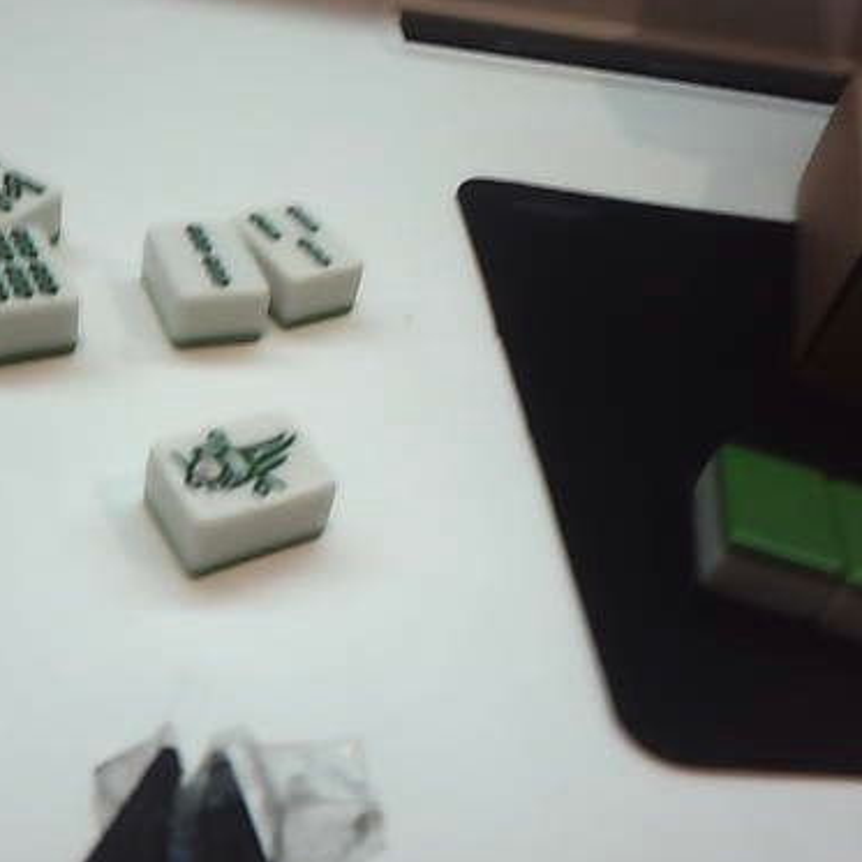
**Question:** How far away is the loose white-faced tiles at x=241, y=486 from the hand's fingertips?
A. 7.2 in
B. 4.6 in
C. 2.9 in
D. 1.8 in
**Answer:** A.

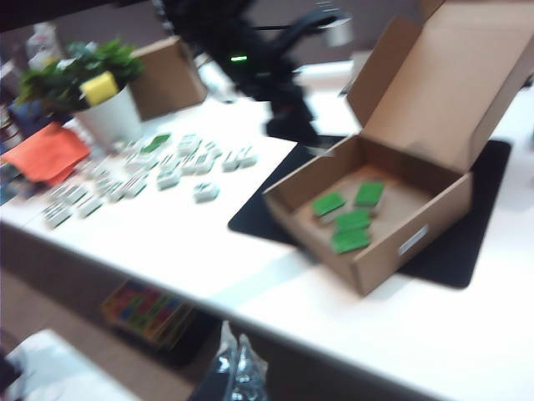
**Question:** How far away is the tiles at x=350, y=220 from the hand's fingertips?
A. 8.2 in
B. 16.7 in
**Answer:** B.

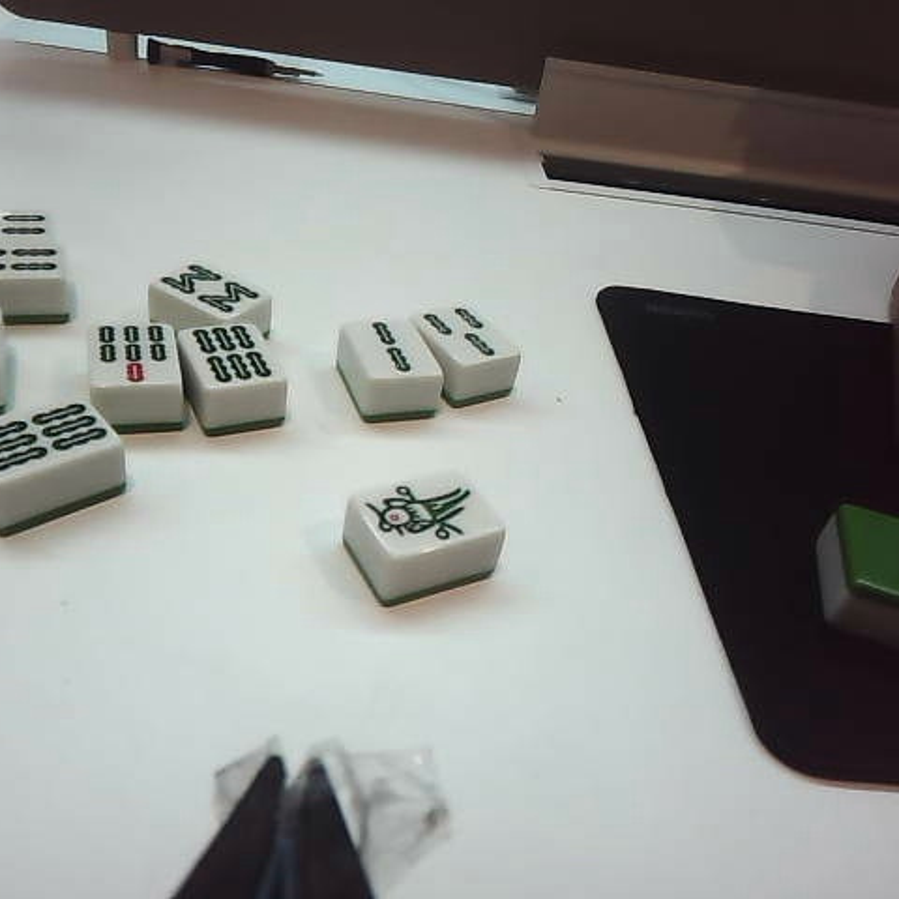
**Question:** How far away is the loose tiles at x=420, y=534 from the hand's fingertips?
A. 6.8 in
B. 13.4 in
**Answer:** A.

